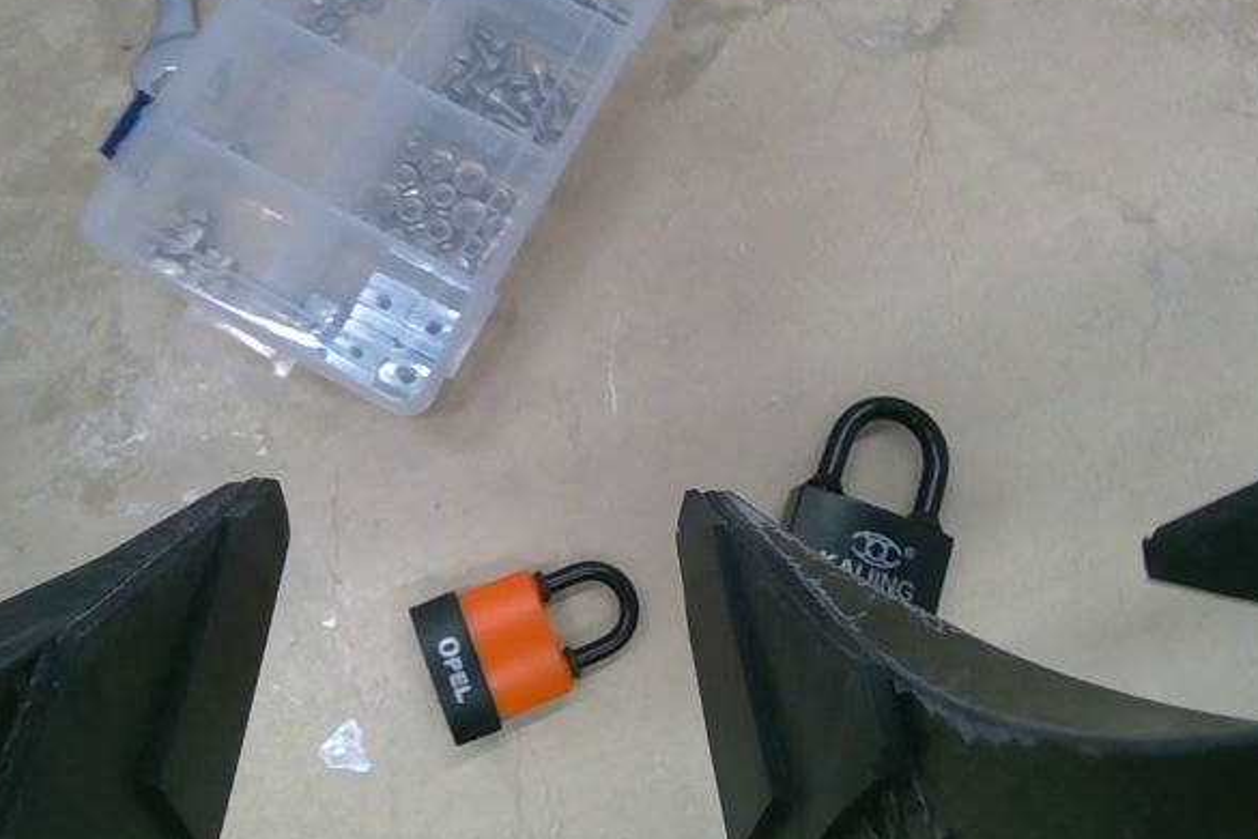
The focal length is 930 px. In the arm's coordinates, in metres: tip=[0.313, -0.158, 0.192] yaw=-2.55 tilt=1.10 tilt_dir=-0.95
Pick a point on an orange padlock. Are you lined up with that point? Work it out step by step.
Orange padlock: at (504, 667)
Spot straight below the gripper: (527, 556)
Offset right in the image: about -0.007 m
Offset up in the image: about -0.035 m
Image right, in the arm's axes = (cos(yaw), sin(yaw)) = (cos(-2.55), sin(-2.55)) = (-0.830, -0.558)
Image up, in the arm's axes = (-sin(yaw), cos(yaw)) = (0.558, -0.830)
Move = offset right * image right + offset up * image up = -0.007 * (-0.830, -0.558) + (-0.035) * (0.558, -0.830) = (-0.014, 0.033) m
Goal = tip + move = (0.313, -0.158) + (-0.014, 0.033) = (0.299, -0.125) m
Length of the move = sqrt((-0.014)^2 + 0.033^2) = 0.036 m
Lined up (within 0.02 m)? 0.036 >= 0.02, so no
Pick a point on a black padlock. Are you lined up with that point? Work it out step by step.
Black padlock: at (891, 549)
Spot straight below the gripper: (527, 556)
Offset right in the image: about 0.116 m
Offset up in the image: about 0.001 m
Image right, in the arm's axes = (cos(yaw), sin(yaw)) = (cos(-2.55), sin(-2.55)) = (-0.830, -0.558)
Image up, in the arm's axes = (-sin(yaw), cos(yaw)) = (0.558, -0.830)
Move = offset right * image right + offset up * image up = 0.116 * (-0.830, -0.558) + 0.001 * (0.558, -0.830) = (-0.096, -0.066) m
Goal = tip + move = (0.313, -0.158) + (-0.096, -0.066) = (0.217, -0.224) m
Length of the move = sqrt((-0.096)^2 + (-0.066)^2) = 0.116 m
Lined up (within 0.02 m)? 0.116 >= 0.02, so no
